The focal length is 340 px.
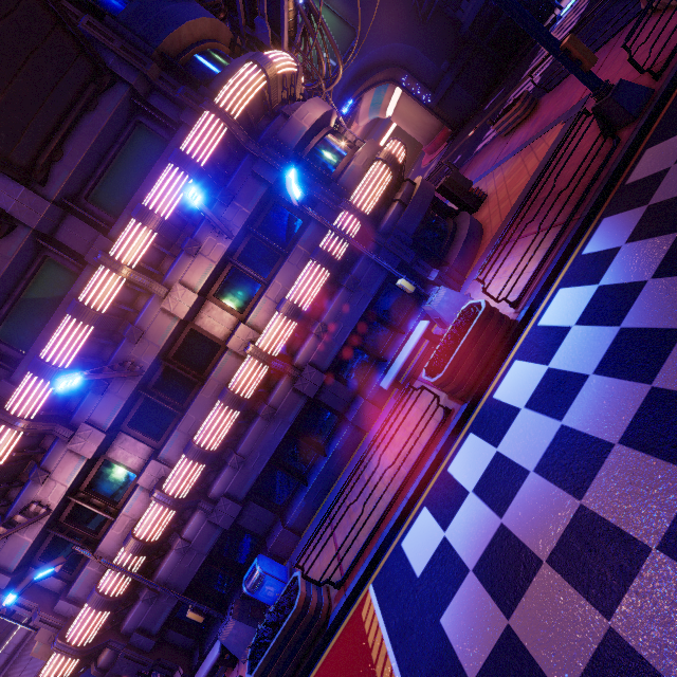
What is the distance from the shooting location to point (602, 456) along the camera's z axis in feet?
15.0

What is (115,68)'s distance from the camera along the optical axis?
9.66m

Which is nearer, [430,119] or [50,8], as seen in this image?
[50,8]

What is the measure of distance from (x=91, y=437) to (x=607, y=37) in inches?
934

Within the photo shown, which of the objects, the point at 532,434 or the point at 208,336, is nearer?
the point at 532,434

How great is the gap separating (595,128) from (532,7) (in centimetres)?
3000

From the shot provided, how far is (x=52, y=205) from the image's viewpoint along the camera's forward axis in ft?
31.8

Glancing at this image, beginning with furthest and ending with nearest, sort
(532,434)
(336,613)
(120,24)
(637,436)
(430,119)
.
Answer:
(430,119) → (120,24) → (336,613) → (532,434) → (637,436)

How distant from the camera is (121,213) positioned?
35.0 feet

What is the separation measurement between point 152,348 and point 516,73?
3312 cm

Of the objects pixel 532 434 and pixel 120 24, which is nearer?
pixel 532 434

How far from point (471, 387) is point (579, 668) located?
4.68 meters

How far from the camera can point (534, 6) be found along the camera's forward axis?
28172 millimetres

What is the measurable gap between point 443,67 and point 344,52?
32.8 ft

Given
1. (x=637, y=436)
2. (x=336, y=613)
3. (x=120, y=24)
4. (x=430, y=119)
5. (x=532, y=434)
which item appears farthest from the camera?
(x=430, y=119)

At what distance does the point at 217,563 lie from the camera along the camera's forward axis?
37.7 feet

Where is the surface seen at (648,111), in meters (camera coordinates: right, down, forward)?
(7.16, -5.23, 7.80)

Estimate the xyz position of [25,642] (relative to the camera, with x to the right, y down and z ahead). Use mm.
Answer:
(-25611, 24918, 27734)

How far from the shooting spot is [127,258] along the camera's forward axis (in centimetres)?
938

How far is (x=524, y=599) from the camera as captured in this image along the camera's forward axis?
173 inches

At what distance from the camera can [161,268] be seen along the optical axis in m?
10.4

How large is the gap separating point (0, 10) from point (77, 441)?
10.4 metres

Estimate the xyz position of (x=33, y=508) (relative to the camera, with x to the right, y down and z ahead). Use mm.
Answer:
(-9002, 5008, 9984)
